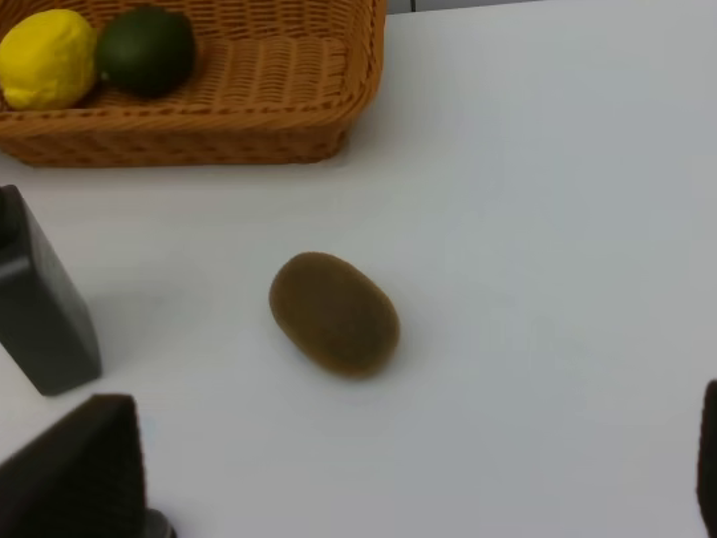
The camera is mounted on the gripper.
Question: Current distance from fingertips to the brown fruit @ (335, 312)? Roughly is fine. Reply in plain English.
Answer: The Euclidean distance from the gripper fingertips to the brown fruit @ (335, 312) is 31 cm.

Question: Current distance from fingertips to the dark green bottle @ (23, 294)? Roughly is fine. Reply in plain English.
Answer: The Euclidean distance from the gripper fingertips to the dark green bottle @ (23, 294) is 32 cm.

